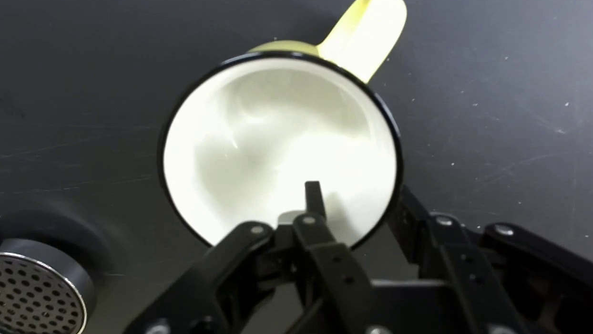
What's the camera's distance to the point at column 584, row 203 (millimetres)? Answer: 239 mm.
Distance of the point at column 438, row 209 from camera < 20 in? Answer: Yes.
